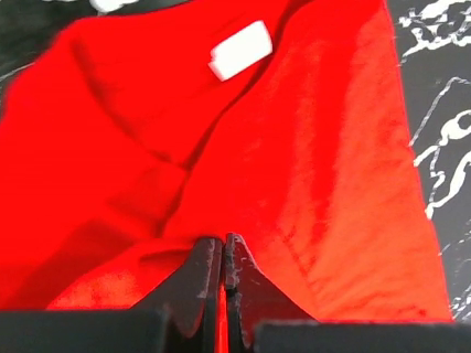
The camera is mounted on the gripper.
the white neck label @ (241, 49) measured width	1.5 centimetres
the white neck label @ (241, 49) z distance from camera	19.5 centimetres
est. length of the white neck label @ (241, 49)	3.2 centimetres
